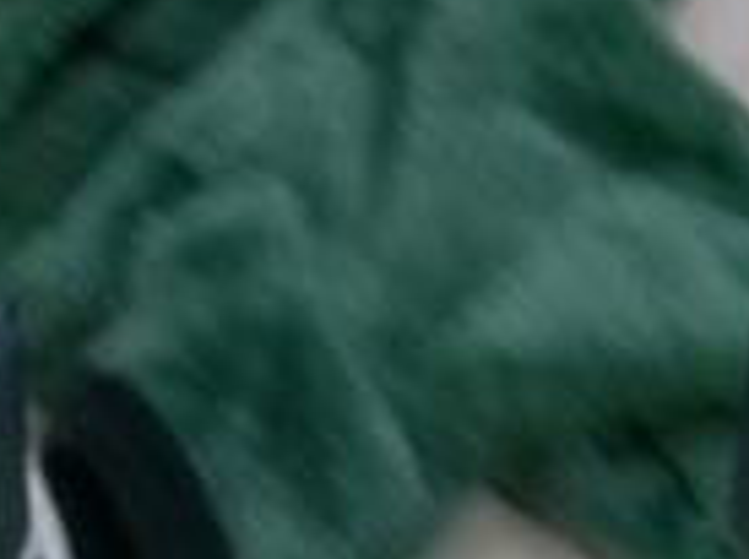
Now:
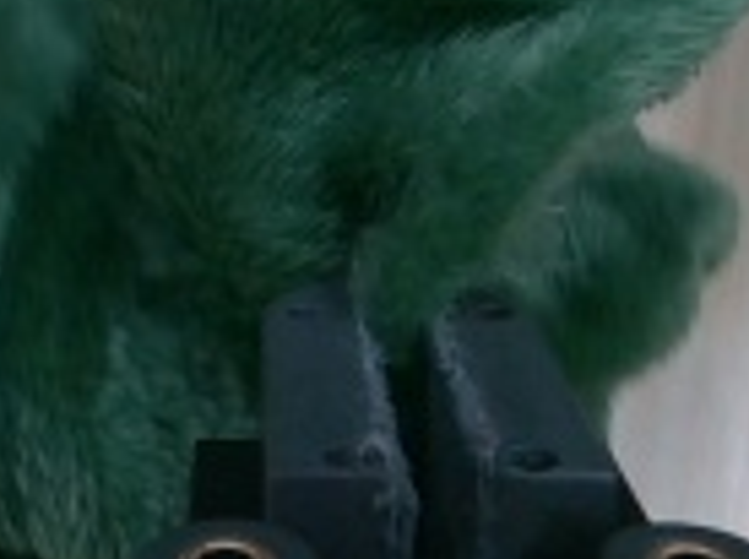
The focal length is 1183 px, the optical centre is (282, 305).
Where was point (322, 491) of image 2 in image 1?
on the gripper
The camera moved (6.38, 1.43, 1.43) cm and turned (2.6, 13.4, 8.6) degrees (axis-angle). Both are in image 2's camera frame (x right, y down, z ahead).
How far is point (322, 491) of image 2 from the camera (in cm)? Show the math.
Match in image 1: it moves with the camera, so can't triangulate
Depth by eye ≈ 7.7 cm
